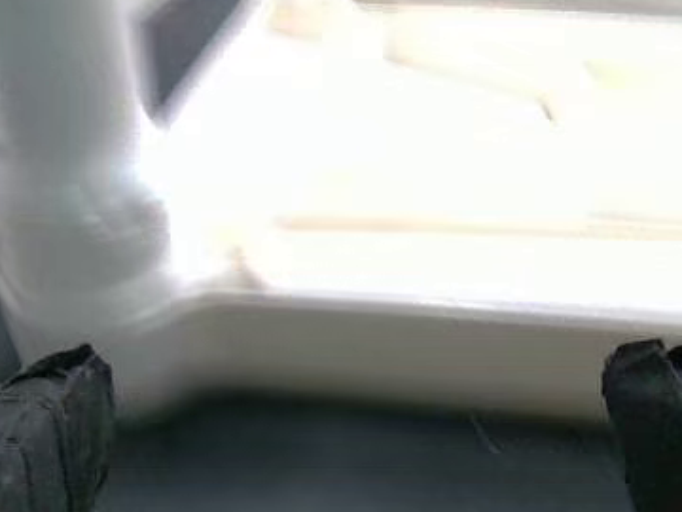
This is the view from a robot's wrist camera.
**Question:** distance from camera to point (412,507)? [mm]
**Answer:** Approximately 188 mm.

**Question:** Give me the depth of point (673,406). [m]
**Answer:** Looks like 0.086 m.

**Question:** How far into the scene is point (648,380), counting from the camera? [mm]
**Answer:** Maybe 93 mm.

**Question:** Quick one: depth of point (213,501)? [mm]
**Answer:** 188 mm.

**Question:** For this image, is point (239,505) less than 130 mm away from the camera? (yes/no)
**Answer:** No

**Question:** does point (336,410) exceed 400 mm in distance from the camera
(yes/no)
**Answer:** No

